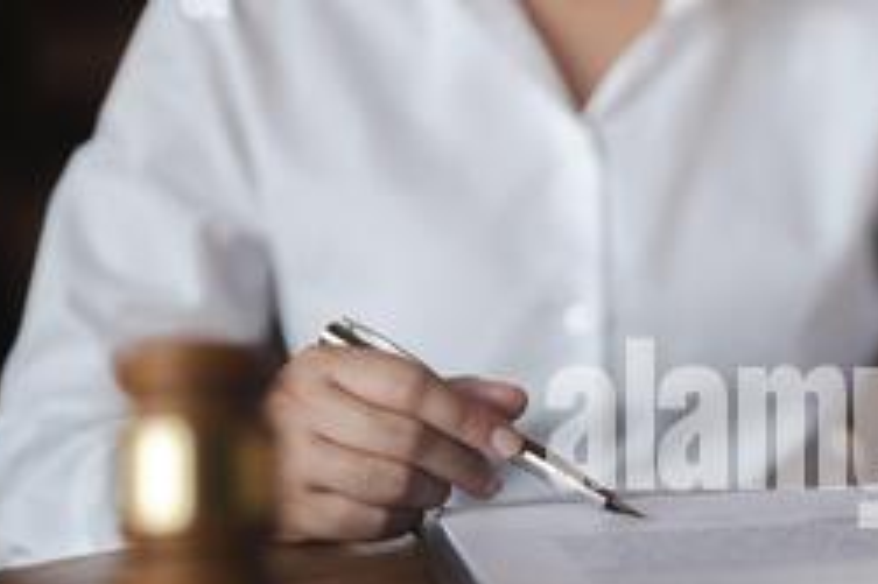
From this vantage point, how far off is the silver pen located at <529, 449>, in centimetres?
103.5 centimetres
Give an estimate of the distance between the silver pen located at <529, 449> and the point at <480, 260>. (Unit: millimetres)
326 millimetres
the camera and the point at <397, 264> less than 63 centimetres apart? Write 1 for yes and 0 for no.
0
